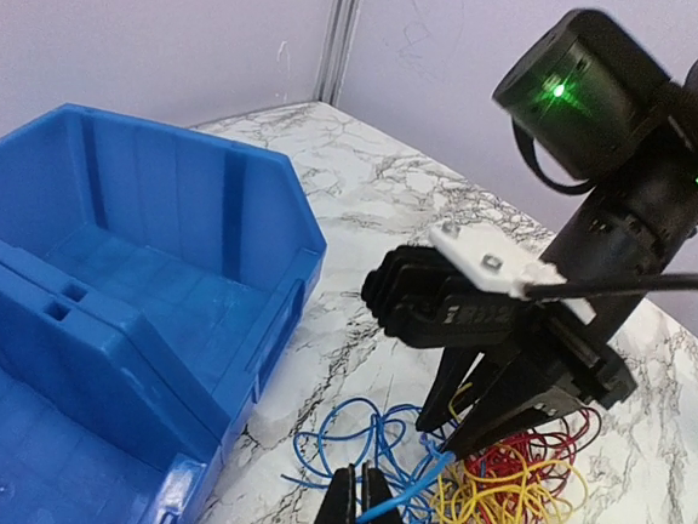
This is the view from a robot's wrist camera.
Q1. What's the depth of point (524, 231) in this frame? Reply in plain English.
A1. The depth of point (524, 231) is 459 mm.

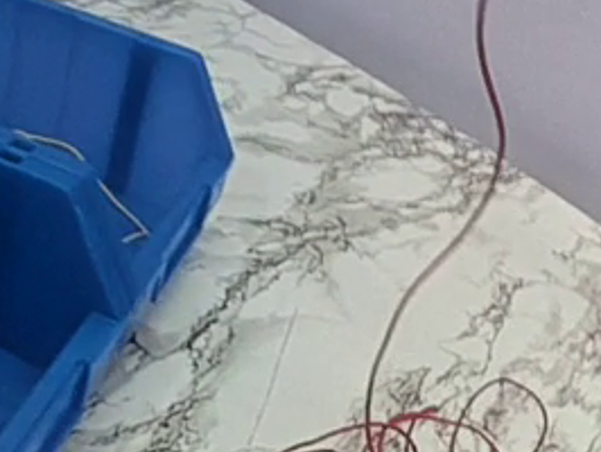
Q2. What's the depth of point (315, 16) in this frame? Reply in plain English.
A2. The depth of point (315, 16) is 844 mm.

